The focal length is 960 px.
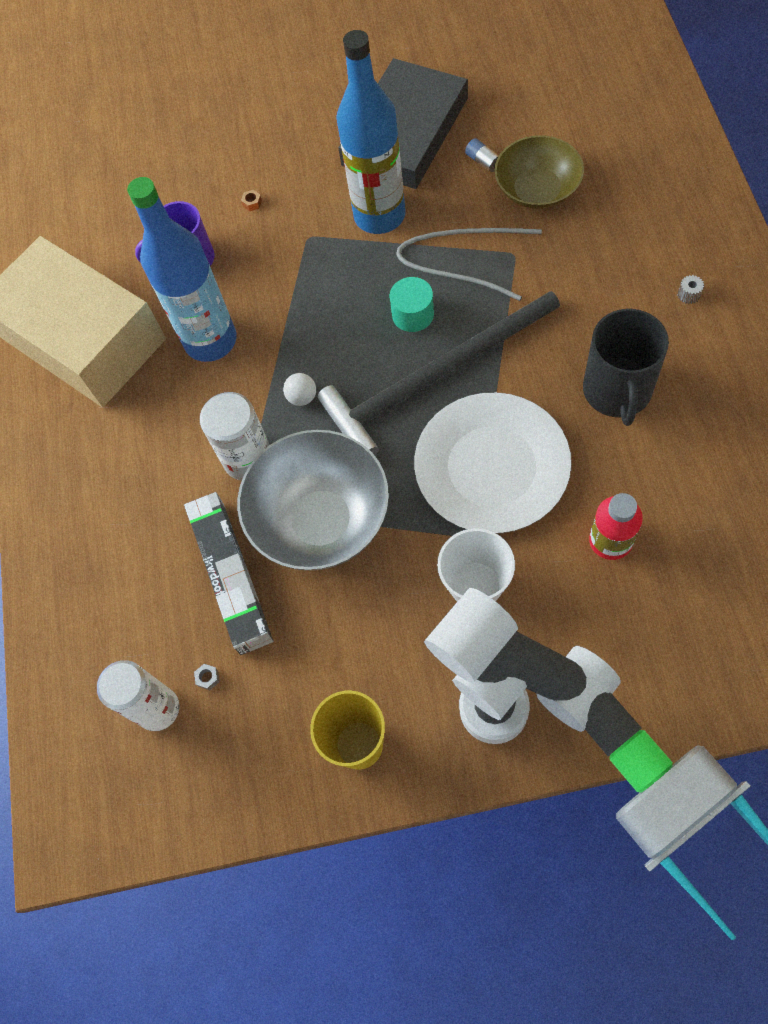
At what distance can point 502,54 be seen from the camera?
1496 mm

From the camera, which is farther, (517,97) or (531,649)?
(517,97)

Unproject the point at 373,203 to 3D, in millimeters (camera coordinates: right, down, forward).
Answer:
(-14, -425, 1324)

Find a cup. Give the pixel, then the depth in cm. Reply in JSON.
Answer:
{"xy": [348, 730], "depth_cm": 110.6}

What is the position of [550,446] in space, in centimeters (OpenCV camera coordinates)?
(21.0, -8.3, 121.4)

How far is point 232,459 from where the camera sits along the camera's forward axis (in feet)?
3.884

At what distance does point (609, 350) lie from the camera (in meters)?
1.246

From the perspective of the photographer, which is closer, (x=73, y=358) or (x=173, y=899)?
(x=73, y=358)

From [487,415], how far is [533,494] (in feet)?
0.409

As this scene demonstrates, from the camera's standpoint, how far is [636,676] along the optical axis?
110.5cm

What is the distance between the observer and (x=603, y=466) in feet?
3.971

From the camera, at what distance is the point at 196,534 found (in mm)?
1180

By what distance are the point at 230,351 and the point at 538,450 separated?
1.462ft

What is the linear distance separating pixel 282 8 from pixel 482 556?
1018 millimetres

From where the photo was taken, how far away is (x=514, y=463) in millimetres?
1218

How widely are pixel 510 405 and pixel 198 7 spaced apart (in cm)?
91.8

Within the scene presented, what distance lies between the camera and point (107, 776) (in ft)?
3.654
